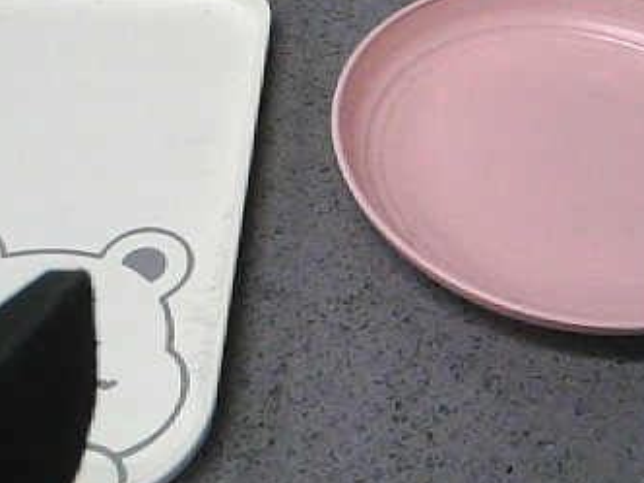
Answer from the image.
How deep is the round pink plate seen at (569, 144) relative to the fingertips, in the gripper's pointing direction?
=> 27.8cm
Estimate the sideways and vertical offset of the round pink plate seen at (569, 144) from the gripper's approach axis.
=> right: 8.2cm, then down: 9.3cm
